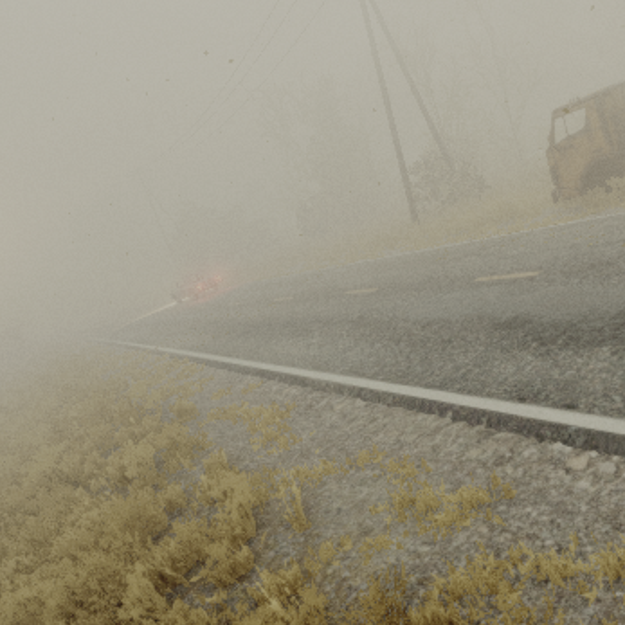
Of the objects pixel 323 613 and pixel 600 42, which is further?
pixel 600 42

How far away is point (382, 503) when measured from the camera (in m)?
5.31

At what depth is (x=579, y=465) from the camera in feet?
15.0

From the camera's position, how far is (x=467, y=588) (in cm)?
377

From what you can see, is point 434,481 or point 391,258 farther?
point 391,258

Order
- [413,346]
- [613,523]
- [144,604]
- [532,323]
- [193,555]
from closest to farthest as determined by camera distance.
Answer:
[613,523] → [144,604] → [193,555] → [532,323] → [413,346]

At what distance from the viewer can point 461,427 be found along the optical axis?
600cm

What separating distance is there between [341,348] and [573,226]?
19.6 feet

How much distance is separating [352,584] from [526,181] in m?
21.3

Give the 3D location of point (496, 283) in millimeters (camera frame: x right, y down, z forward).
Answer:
(3228, -486, 9954)

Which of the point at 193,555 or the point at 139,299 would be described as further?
the point at 139,299

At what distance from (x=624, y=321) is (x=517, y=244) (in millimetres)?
6552

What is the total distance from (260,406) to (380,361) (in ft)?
6.93

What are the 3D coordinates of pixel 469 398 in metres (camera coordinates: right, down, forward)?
(1.76, 0.97, 6.30)

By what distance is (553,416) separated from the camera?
5.19 m

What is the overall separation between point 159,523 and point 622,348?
5.50m

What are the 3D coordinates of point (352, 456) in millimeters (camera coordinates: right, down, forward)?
(466, 1665, 6527)

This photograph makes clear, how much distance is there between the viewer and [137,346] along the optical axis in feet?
80.2

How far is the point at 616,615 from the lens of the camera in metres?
3.15

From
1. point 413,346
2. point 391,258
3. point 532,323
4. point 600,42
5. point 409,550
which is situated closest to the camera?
point 409,550

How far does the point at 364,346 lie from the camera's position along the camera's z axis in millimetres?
9855

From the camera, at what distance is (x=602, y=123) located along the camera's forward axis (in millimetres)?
13420
